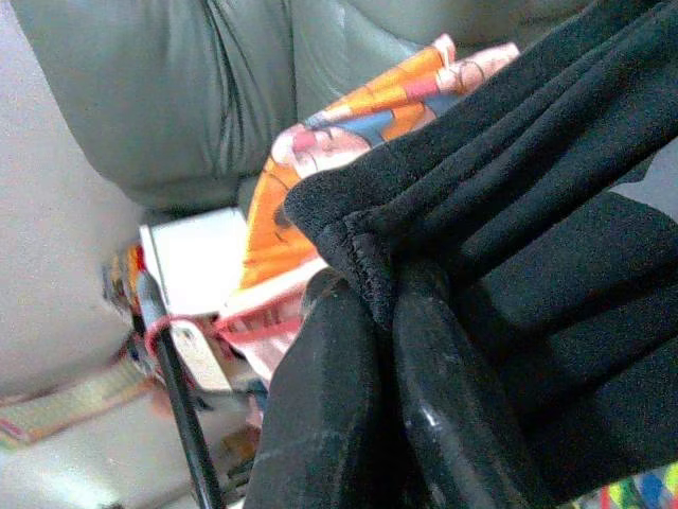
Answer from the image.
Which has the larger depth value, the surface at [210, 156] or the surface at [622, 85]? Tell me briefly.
The surface at [210, 156] is further away.

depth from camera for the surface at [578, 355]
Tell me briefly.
Roughly 88 mm from the viewpoint.

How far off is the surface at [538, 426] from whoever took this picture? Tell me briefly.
I'd estimate 85 mm.

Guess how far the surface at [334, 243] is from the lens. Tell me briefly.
73 mm or so.

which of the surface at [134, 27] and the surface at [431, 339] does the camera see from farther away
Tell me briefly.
The more distant is the surface at [134, 27].

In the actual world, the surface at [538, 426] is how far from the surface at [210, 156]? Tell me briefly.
Looks like 1067 mm.

